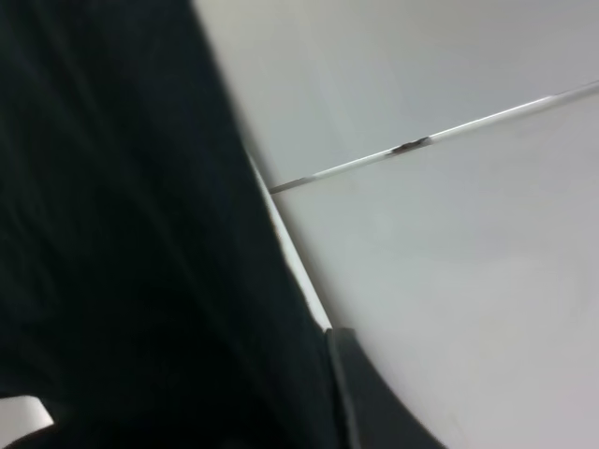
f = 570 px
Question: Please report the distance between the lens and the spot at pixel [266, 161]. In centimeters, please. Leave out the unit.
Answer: 67.3

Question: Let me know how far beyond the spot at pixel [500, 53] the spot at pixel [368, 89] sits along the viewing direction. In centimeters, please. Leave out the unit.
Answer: 9.2

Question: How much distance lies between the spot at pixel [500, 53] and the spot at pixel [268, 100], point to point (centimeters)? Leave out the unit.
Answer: 26.4

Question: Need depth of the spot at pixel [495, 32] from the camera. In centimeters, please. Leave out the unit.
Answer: 44.8

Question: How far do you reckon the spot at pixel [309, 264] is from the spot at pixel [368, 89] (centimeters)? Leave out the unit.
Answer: 25.0

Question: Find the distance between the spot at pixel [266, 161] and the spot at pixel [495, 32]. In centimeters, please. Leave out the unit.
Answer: 30.6

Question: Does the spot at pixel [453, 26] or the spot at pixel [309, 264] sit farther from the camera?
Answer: spot at pixel [309, 264]

